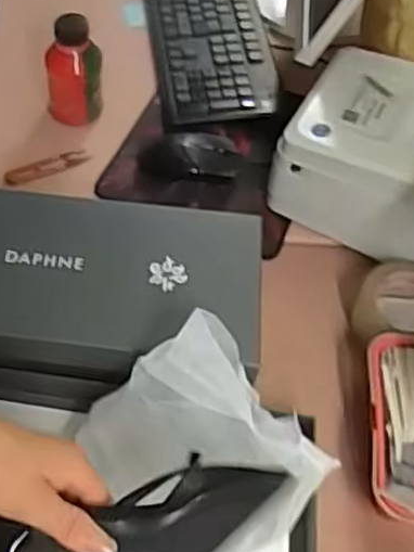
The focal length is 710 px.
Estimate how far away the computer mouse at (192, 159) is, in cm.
82.1
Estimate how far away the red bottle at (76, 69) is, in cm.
82.7
